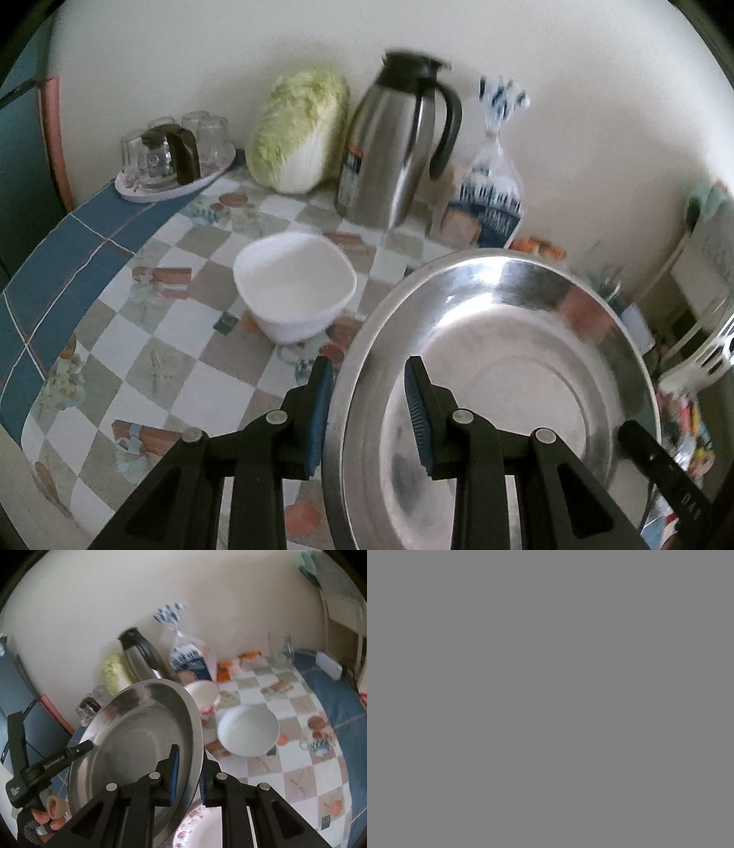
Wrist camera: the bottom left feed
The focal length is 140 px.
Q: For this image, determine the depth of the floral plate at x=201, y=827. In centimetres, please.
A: Approx. 17.3 centimetres
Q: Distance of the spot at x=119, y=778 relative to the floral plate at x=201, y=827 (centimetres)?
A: Approx. 15.5 centimetres
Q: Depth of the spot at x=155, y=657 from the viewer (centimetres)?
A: Approx. 39.6 centimetres
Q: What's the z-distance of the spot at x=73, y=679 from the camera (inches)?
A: Approx. 29.6 inches
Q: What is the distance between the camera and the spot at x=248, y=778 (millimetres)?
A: Approx. 213 millimetres
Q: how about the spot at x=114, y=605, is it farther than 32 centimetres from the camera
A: Yes
